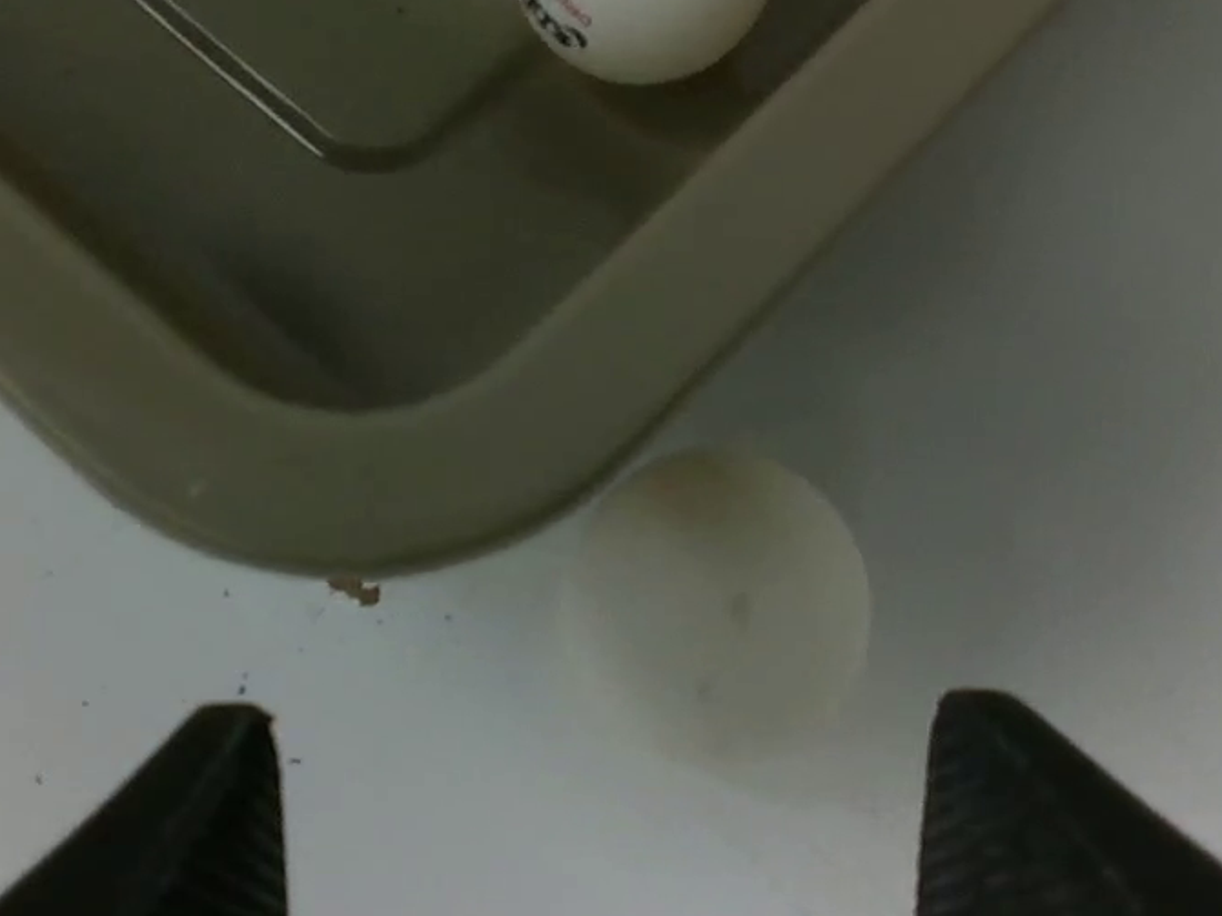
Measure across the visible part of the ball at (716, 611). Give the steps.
Actual size: about 3.9 cm
Edges: (617, 711), (828, 500)
Size in the image = sqrt((828 - 617)^2 + (711 - 500)^2) = 298 px
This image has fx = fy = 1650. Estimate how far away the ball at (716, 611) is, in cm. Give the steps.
Distance = focal length * actual size / size in the image = 1650 * 3.9 / 298 = 21.6 cm
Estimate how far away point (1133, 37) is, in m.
0.277
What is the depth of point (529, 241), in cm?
25.2
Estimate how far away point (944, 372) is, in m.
0.253
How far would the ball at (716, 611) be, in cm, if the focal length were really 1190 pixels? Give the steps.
Distance = focal length * actual size / size in the image = 1190 * 3.9 / 298 = 15.6 cm
